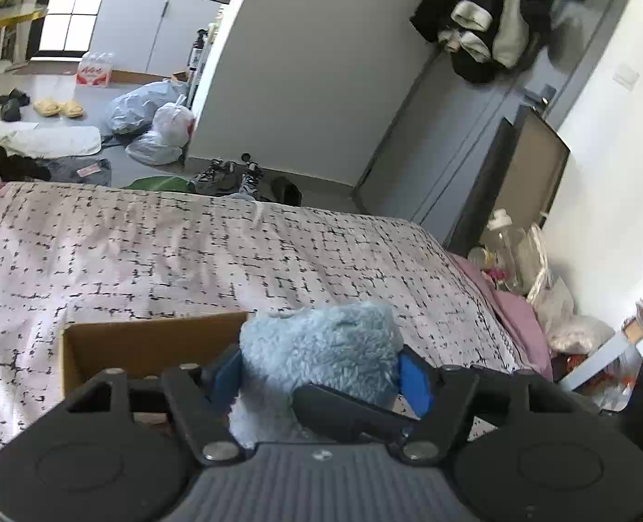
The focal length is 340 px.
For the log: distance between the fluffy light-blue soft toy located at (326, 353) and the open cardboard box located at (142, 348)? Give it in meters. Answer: 0.188 meters
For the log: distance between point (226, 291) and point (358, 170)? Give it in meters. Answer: 1.534 meters
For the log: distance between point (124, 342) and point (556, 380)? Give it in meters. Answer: 0.892 meters
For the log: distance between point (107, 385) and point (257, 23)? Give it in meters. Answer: 1.425 meters
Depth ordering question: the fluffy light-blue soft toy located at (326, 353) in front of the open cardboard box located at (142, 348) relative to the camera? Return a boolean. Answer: true
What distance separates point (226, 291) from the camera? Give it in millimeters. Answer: 431 millimeters
